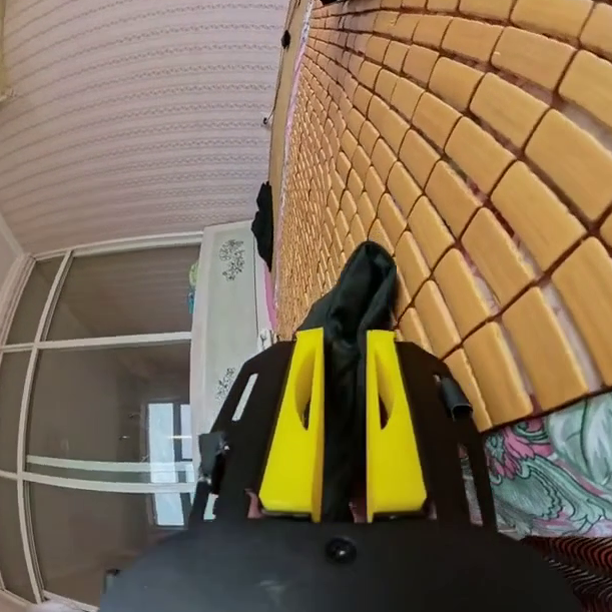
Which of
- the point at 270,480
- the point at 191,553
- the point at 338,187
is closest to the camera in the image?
the point at 191,553

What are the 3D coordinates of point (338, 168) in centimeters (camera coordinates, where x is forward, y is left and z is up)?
(27.0, -2.9, 14.0)

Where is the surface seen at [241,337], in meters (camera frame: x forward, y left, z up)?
(1.613, 0.374, -0.174)

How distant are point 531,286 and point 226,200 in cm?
215.9

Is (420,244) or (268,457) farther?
(420,244)

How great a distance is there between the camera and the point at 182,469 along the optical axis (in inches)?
51.07

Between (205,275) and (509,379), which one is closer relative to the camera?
(509,379)

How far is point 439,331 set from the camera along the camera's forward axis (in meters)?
0.12

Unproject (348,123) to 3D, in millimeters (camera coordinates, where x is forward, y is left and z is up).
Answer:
(235, -34, 172)

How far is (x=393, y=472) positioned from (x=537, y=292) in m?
0.07

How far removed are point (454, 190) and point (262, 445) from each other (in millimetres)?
119

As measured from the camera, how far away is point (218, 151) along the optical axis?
65.59 inches

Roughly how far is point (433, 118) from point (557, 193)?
0.08m

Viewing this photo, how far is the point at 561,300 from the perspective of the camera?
5.8 centimetres

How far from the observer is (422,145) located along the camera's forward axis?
12.4 centimetres

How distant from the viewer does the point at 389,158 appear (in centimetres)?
16.1

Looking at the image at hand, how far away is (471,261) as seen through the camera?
0.321ft

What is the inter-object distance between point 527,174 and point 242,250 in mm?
2010

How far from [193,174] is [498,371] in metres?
2.07

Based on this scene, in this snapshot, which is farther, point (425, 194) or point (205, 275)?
point (205, 275)

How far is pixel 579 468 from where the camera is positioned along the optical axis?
0.165ft

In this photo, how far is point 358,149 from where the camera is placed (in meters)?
0.21

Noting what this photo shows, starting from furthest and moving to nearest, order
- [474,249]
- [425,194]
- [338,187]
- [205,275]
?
[205,275] > [338,187] > [425,194] > [474,249]
